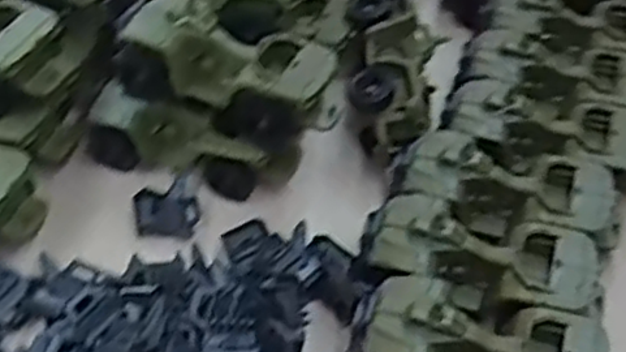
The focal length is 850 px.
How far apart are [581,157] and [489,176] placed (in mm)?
85

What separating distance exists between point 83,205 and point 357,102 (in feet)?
0.844

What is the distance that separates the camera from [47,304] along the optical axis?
2.189 feet

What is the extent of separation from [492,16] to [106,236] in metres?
0.436

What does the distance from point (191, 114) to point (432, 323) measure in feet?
0.955

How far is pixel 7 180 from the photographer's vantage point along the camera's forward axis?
27.55 inches

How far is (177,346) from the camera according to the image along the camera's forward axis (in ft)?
2.071

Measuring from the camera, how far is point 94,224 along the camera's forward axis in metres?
0.747

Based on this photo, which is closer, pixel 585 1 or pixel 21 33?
pixel 21 33

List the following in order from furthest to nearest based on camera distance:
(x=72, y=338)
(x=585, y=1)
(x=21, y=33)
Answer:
(x=585, y=1) → (x=21, y=33) → (x=72, y=338)

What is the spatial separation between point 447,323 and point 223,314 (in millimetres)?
166

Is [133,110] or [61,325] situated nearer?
[61,325]

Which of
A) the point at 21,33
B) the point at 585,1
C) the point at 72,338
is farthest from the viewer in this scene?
the point at 585,1

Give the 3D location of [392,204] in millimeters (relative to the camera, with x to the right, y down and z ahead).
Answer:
(66, 23, 697)

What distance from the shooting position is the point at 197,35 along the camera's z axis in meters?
0.700

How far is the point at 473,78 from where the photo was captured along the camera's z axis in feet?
2.591

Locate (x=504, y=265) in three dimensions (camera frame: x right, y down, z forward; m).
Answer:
(0.148, 0.069, 0.649)

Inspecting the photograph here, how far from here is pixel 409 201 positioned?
695mm

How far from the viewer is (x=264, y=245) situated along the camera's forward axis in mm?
709

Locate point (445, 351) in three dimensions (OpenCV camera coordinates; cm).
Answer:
(9.5, 12.6, 60.5)

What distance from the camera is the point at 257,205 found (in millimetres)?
784

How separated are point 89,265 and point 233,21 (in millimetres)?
249

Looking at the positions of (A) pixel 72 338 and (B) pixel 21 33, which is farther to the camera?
(B) pixel 21 33
